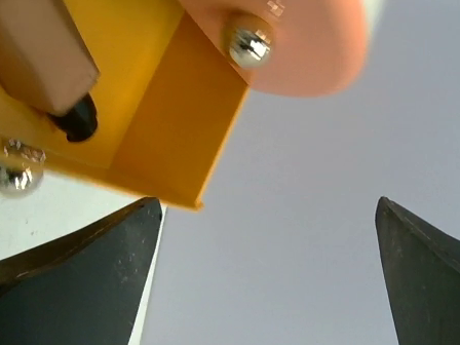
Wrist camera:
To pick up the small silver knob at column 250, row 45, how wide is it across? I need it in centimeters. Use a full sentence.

A gripper closing on the small silver knob at column 250, row 45 needs an opening of about 1.8 cm.

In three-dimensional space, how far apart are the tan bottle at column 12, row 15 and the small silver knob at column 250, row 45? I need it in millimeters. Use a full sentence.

The tan bottle at column 12, row 15 and the small silver knob at column 250, row 45 are 94 mm apart.

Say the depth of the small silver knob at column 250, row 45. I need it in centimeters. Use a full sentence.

Seen from the camera, the small silver knob at column 250, row 45 lies at a depth of 16.3 cm.

